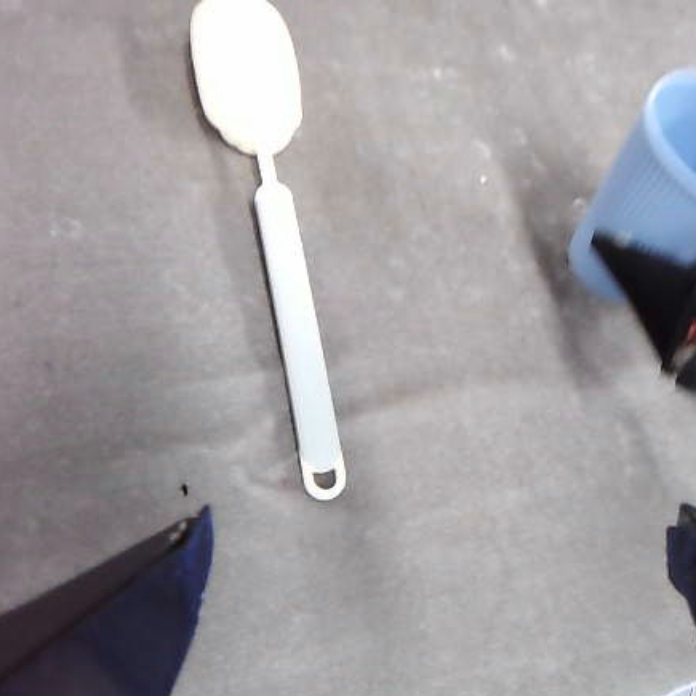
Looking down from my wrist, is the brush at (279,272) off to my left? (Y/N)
Y.
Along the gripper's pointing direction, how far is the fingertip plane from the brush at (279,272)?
0.242 meters.
